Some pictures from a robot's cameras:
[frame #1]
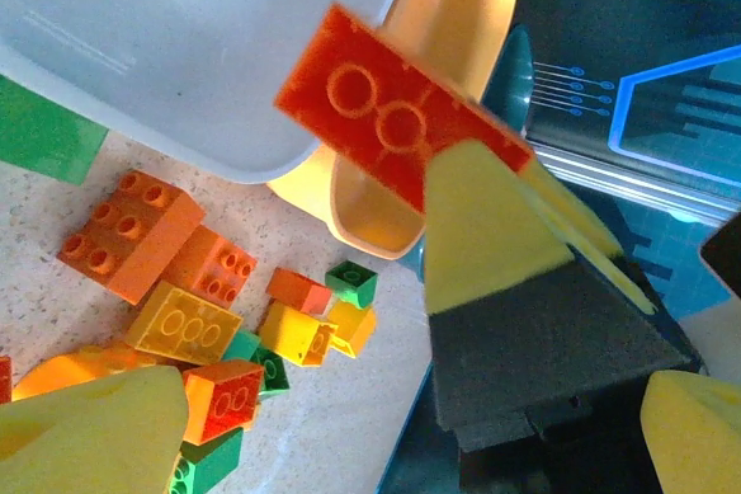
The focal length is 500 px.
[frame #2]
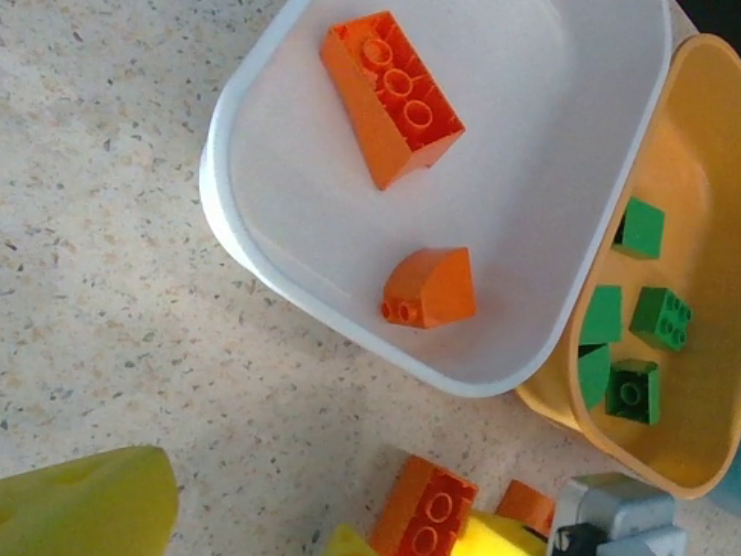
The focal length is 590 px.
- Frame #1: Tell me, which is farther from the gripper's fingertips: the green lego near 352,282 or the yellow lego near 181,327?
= green lego
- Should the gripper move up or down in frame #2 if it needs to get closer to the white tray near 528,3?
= up
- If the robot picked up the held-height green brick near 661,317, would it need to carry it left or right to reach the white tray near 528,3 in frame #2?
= left
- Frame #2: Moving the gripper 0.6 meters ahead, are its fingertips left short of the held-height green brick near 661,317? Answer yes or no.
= no
